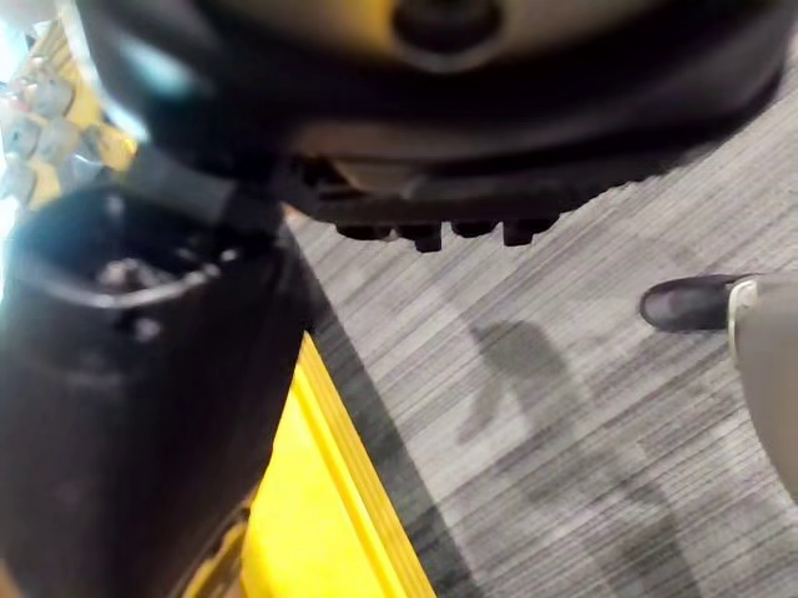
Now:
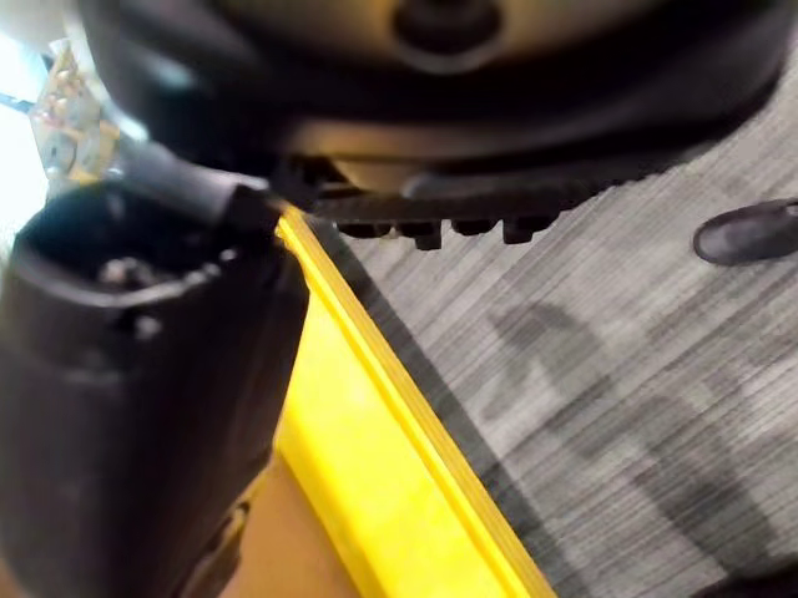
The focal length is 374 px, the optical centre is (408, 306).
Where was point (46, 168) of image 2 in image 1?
[6, 152]
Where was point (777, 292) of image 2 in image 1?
[714, 362]
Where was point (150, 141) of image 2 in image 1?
on the gripper
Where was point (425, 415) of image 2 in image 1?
[357, 457]
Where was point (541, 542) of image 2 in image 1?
[468, 594]
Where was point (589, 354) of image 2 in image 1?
[533, 403]
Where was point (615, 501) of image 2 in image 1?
[545, 556]
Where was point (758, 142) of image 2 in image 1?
[708, 216]
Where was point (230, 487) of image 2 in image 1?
on the gripper
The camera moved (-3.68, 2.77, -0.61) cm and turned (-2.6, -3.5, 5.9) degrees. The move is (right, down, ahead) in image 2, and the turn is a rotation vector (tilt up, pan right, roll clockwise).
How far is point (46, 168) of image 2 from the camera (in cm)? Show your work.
Match in image 1: (6, 152)
Lens distortion: too large to triangulate
Estimated depth ≈ 80.2 cm
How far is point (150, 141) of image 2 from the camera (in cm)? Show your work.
Match in image 1: it moves with the camera, so can't triangulate
Estimated depth ≈ 4.8 cm
